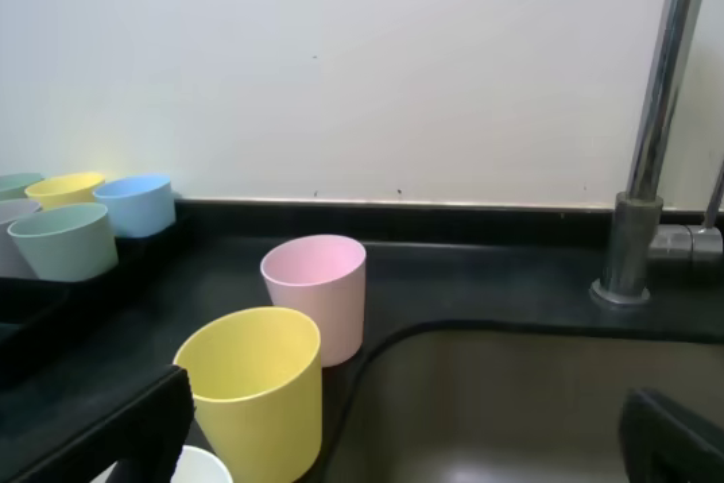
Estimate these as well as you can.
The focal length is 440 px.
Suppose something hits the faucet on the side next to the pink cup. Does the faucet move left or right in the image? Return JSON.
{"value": "right"}

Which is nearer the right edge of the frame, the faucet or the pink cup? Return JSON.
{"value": "the faucet"}

